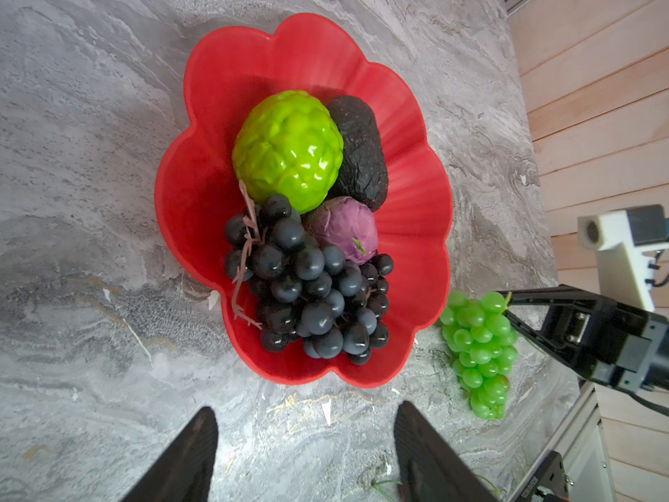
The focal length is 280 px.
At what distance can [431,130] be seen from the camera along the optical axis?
377 millimetres

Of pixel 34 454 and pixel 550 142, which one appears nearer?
pixel 34 454

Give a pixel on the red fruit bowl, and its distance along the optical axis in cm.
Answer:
(281, 43), 19.5 cm

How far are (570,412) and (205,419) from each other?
68.0cm

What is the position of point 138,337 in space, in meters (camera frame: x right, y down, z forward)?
(-0.122, 0.050, 0.161)

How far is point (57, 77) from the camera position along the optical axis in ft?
0.498

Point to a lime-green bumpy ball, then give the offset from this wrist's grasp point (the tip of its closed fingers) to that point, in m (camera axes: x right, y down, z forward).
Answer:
(287, 147), offset (-0.017, -0.109, 0.069)

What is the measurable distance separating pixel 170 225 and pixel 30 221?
0.269 feet

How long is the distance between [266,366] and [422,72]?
1.262 feet

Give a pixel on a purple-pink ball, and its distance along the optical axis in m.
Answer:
(346, 228), 0.201 m

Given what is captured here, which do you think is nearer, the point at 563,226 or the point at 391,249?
the point at 391,249

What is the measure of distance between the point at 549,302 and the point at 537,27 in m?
0.571

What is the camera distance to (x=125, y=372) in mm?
155

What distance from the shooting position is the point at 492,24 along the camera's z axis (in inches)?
20.58

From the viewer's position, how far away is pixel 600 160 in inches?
22.17

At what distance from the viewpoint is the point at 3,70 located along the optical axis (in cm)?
13.8

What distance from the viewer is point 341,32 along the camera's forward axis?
0.730 feet

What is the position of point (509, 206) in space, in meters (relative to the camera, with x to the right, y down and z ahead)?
(0.274, -0.066, 0.483)

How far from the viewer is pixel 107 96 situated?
0.166 m

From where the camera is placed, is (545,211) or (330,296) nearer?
(330,296)
